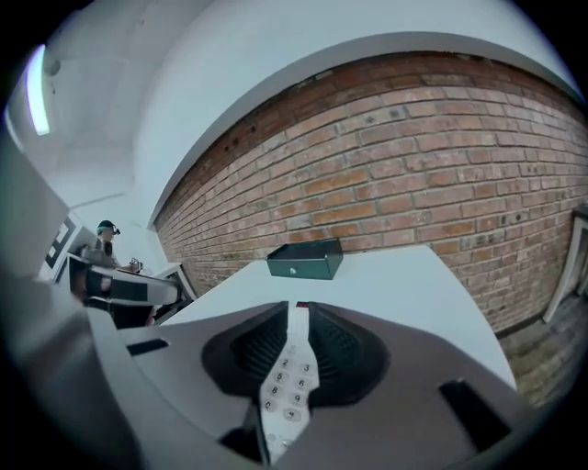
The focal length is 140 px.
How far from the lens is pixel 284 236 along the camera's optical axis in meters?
0.621

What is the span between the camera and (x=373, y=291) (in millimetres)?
288

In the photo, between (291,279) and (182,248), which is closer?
(291,279)

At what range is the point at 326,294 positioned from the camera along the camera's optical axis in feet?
1.093

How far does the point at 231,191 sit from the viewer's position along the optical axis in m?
0.686

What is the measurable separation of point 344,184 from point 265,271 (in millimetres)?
465

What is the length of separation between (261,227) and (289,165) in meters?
0.316

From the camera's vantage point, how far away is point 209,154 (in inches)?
26.94

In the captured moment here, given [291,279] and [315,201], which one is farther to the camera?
[315,201]

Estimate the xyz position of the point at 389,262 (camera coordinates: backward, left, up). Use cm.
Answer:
(-37.0, -27.9, -8.5)

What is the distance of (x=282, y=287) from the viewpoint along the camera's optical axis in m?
0.421

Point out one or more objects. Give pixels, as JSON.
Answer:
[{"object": "keypad", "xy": [286, 386]}]

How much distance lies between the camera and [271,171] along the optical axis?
554 millimetres

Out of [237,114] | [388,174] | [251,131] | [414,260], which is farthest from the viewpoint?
[251,131]

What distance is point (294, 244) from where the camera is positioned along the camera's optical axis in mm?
592

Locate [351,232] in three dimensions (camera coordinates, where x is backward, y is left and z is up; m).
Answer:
(-0.487, -0.201, 0.008)

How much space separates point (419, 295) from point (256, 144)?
0.754 m

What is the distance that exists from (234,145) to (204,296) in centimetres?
71.2
